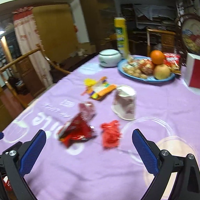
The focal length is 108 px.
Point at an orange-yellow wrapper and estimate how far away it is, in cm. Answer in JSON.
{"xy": [101, 87], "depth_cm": 42.4}
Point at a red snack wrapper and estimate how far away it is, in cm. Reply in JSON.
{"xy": [76, 129], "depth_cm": 25.7}
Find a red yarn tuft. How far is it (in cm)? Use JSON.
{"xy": [110, 136], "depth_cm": 23.8}
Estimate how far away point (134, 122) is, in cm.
28.1
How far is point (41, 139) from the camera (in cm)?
9.8
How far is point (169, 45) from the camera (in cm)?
91.2
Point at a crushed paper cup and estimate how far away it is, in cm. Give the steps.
Pixel: (123, 103)
Edge pixels: (122, 119), (125, 84)
Apparent size = sqrt((125 - 122)**2 + (119 - 84)**2) = 35 px
Physical size ~ 9.9 cm
Depth = focal length * physical size / apparent size = 108 * 9.9 / 35 = 30.5 cm
